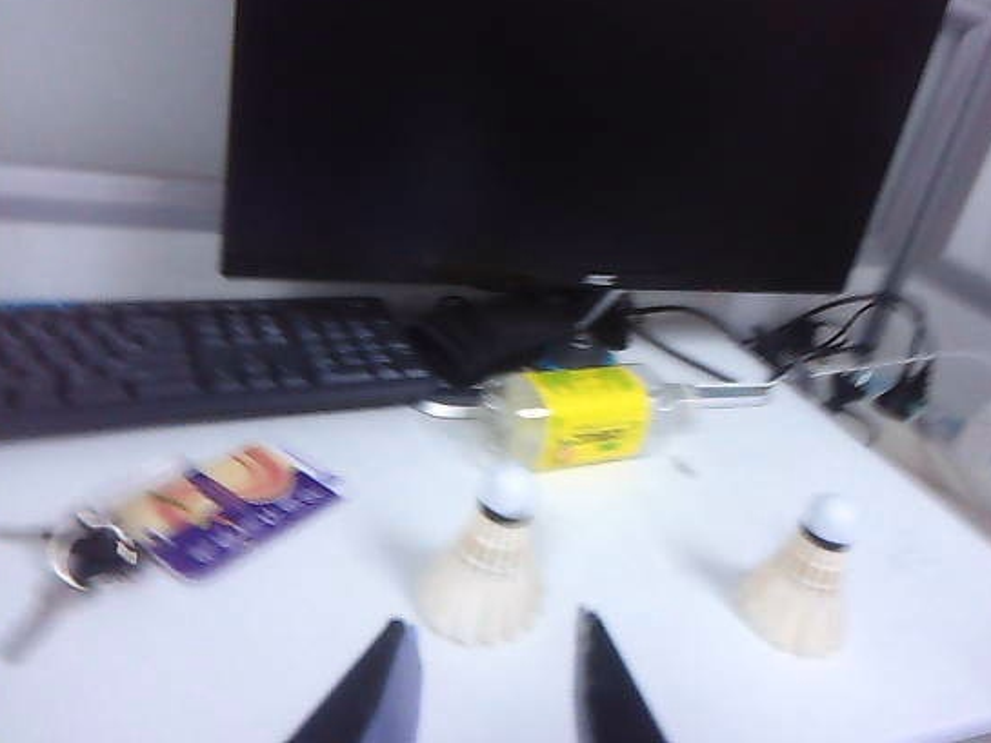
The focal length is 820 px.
- Estimate the left/right move needed to align the gripper with the card at (228,504). Tell me briefly.
- Roughly 7.2 in left for the card at (228,504).
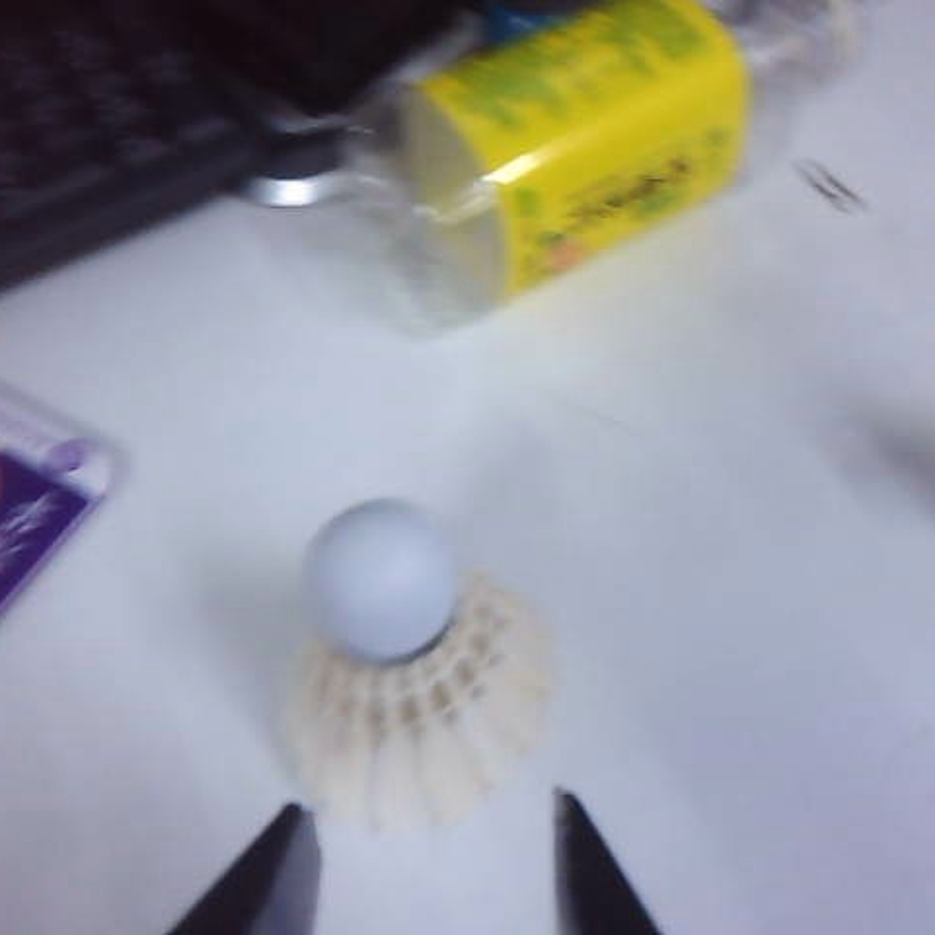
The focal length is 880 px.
- Estimate the left/right move needed to align the gripper with the keyboard at (39,137). Tell me briefly.
- Roughly 5.6 in left for the keyboard at (39,137).
